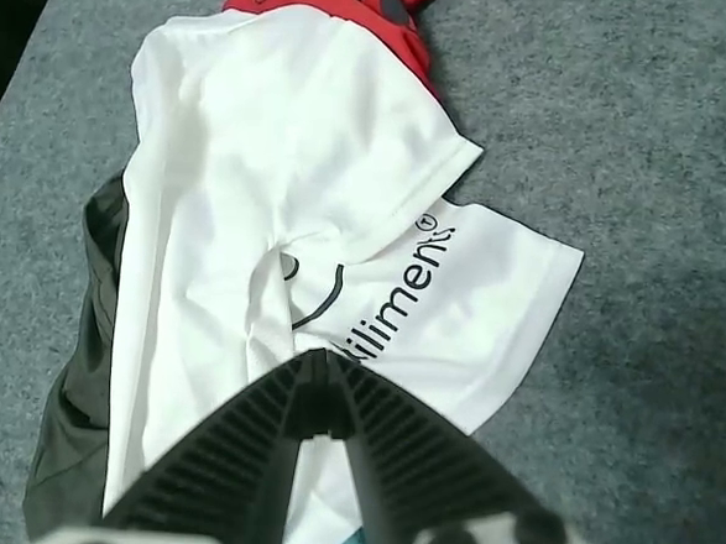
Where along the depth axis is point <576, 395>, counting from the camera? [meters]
Roughly 0.248 m.
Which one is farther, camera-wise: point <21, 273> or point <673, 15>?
Point <21, 273>, it's more distant.
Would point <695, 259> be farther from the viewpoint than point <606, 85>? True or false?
false
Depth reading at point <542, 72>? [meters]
Depth: 0.314 m.
